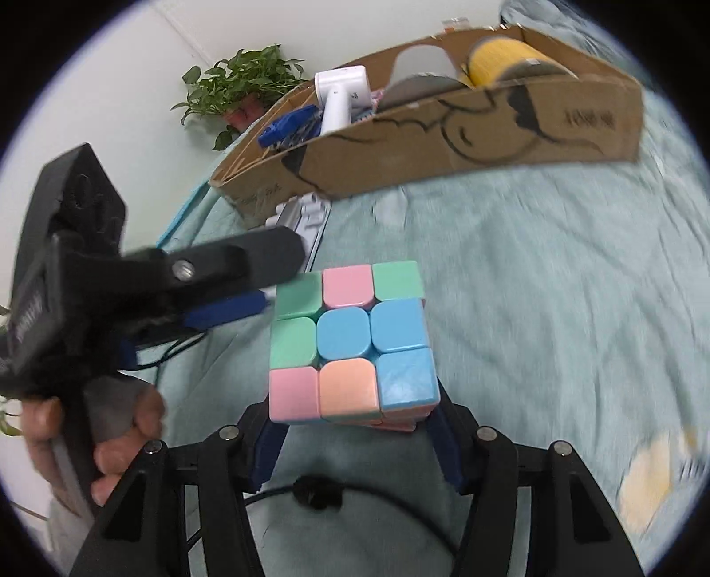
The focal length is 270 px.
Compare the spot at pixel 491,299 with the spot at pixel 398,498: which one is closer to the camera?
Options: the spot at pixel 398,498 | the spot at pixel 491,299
the spot at pixel 398,498

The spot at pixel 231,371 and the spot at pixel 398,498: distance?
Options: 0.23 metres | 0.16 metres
0.16 metres

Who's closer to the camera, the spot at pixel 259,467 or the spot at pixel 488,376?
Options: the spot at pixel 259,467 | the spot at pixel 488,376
the spot at pixel 259,467

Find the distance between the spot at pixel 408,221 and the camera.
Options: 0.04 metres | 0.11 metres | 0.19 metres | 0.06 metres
0.19 metres

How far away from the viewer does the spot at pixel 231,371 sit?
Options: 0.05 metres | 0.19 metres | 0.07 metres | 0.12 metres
0.19 metres

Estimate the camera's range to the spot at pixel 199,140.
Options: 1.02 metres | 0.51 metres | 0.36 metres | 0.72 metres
0.72 metres

